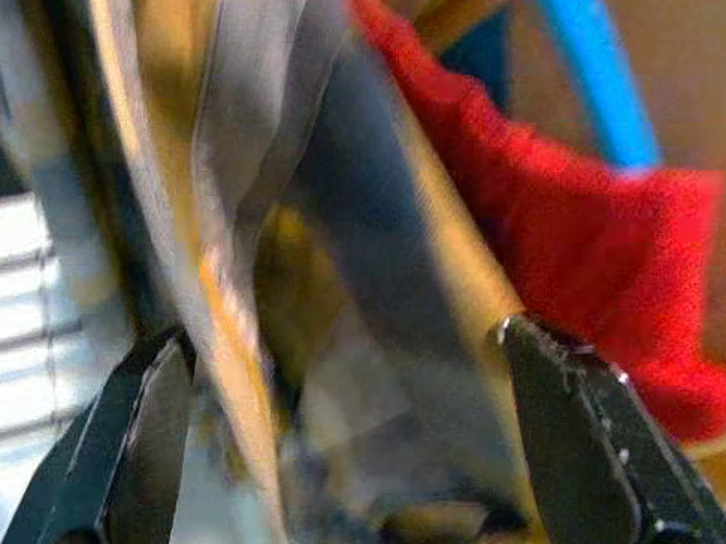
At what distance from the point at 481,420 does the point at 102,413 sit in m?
0.076

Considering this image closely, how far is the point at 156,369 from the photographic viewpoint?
8.6 cm

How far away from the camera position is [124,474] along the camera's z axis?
0.233 feet

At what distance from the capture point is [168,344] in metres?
0.094

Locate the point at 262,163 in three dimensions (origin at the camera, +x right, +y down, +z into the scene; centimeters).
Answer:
(-2.0, -2.2, 12.1)

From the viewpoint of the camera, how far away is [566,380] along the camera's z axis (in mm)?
86

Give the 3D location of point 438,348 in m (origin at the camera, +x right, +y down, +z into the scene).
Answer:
(0.015, 0.016, 0.126)

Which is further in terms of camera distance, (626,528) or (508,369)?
(508,369)

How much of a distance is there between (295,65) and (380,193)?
0.027 m

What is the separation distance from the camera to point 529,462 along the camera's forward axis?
9.9cm

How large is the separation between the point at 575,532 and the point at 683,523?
1.8 centimetres

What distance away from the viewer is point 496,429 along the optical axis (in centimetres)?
12.2

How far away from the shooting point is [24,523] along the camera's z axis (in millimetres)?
66

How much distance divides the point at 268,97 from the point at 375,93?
20mm

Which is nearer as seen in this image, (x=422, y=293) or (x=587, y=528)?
(x=587, y=528)

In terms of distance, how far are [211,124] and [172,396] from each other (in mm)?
50

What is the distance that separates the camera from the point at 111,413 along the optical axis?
7.8cm

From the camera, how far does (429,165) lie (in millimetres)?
108

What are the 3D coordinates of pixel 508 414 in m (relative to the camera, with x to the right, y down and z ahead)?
(0.027, 0.027, 0.115)

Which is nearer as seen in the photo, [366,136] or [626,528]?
[626,528]
